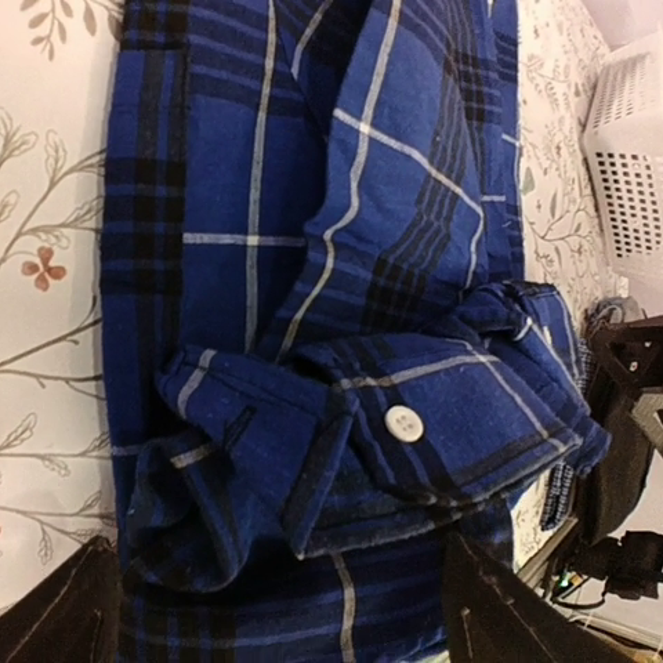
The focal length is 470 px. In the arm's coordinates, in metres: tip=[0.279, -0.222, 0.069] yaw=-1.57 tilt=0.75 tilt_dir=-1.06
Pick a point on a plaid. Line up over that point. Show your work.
Plaid: pixel (314, 258)
Spot straight below the gripper: (208, 511)
Gap right in the image: about 0.046 m
Gap up in the image: about 0.067 m
Image right, in the arm's axes = (cos(yaw), sin(yaw)) = (cos(-1.57), sin(-1.57)) = (0.001, -1.000)
Image up, in the arm's axes = (-sin(yaw), cos(yaw)) = (1.000, 0.001)
Move = gap right * image right + gap up * image up = 0.046 * (0.001, -1.000) + 0.067 * (1.000, 0.001) = (0.067, -0.046) m
Goal = tip + move = (0.279, -0.222) + (0.067, -0.046) = (0.346, -0.268) m
Length of the move = sqrt(0.067^2 + (-0.046)^2) = 0.081 m
Lined up to begin with (within 0.02 m)? 0.081 >= 0.02, so no
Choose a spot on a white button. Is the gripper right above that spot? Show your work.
White button: pixel (402, 421)
Spot straight below the gripper: (208, 511)
Gap right in the image: about 0.056 m
Gap up in the image: about 0.018 m
Image right, in the arm's axes = (cos(yaw), sin(yaw)) = (cos(-1.57), sin(-1.57)) = (0.001, -1.000)
Image up, in the arm's axes = (-sin(yaw), cos(yaw)) = (1.000, 0.001)
Move = gap right * image right + gap up * image up = 0.056 * (0.001, -1.000) + 0.018 * (1.000, 0.001) = (0.018, -0.056) m
Goal = tip + move = (0.279, -0.222) + (0.018, -0.056) = (0.297, -0.278) m
Length of the move = sqrt(0.018^2 + (-0.056)^2) = 0.059 m
Lined up (within 0.02 m)? 0.059 >= 0.02, so no
